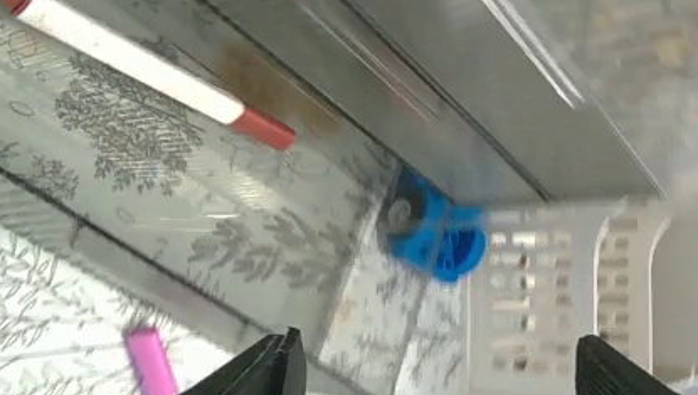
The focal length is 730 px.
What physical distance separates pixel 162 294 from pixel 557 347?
217 millimetres

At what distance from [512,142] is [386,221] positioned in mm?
130

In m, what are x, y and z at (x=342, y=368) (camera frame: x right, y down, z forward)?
(-0.003, 0.087, 0.363)

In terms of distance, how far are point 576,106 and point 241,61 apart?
0.523 feet

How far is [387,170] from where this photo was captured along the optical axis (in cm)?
39.5

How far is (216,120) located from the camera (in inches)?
12.60

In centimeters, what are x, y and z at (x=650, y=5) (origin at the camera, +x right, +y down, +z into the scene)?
(14.7, -9.4, 34.4)

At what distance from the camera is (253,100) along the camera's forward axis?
1.097ft

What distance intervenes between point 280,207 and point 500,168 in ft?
0.35

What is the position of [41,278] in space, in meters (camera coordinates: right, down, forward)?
(-0.106, 0.029, 0.265)

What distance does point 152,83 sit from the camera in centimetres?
28.4

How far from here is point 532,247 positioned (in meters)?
0.41

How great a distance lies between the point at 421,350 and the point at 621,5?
0.21 metres

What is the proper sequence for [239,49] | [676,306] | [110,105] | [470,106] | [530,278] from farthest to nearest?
[676,306], [530,278], [239,49], [110,105], [470,106]

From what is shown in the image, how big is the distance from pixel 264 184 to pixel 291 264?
40mm

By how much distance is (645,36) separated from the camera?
33.8cm

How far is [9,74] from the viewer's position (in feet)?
0.86

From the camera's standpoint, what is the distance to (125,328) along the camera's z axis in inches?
11.20

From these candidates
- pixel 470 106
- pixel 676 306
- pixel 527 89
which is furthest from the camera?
pixel 676 306

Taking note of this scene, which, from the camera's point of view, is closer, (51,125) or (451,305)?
(51,125)

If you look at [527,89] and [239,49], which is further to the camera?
[239,49]

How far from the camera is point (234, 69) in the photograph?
0.33 m

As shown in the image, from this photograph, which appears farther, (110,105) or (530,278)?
(530,278)
